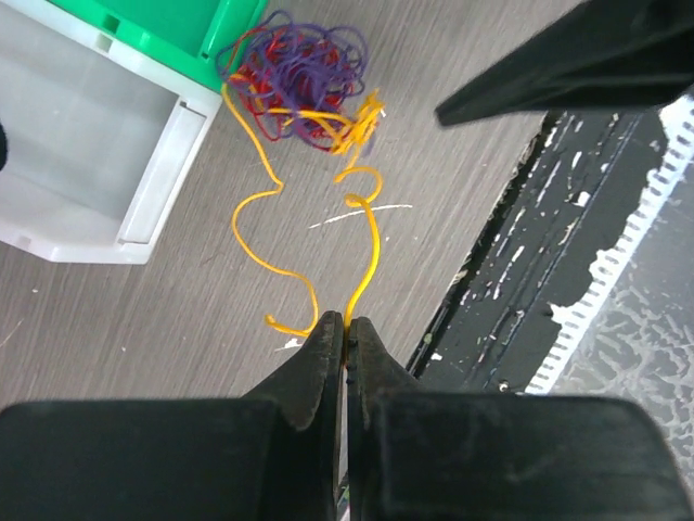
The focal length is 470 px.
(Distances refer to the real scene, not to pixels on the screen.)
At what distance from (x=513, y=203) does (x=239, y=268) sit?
22.2cm

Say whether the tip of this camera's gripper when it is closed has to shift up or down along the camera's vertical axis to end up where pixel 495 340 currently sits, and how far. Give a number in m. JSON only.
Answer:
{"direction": "down", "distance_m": 0.051}

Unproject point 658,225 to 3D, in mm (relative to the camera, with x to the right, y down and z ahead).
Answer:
(270, -30, 400)

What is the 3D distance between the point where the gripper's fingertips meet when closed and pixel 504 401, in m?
0.116

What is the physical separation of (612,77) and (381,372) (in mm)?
120

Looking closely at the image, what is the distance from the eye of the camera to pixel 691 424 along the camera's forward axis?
0.480m

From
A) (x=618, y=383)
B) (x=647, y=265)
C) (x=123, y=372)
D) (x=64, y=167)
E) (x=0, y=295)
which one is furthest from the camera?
(x=618, y=383)

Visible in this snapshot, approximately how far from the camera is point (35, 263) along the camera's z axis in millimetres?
327

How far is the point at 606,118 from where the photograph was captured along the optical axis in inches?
14.41

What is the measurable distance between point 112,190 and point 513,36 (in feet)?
0.991

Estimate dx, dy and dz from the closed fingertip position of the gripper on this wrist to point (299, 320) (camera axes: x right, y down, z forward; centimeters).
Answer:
(-3.6, 2.9, 22.6)

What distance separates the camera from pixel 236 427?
0.111 feet

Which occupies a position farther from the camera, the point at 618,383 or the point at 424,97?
the point at 618,383

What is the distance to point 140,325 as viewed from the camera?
1.162 ft

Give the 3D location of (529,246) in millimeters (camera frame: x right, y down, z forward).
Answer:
(152, -11, 389)

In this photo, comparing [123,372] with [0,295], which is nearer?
[0,295]

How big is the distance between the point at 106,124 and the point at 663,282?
47.1cm

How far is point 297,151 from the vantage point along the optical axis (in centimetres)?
33.5

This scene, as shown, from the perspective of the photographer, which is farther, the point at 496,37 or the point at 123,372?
the point at 123,372

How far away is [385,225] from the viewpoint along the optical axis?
36.3cm

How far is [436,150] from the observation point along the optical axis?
35.1 cm

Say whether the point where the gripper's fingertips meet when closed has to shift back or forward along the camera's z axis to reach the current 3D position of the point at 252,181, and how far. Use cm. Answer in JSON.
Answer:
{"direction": "forward", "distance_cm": 18.6}

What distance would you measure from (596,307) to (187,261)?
13.81 inches

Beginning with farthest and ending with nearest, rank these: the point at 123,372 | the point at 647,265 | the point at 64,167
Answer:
1. the point at 647,265
2. the point at 123,372
3. the point at 64,167

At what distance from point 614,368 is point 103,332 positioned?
1.470ft

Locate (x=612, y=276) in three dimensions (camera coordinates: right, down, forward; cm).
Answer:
(23.3, 1.4, 40.8)

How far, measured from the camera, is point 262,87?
29.1 centimetres
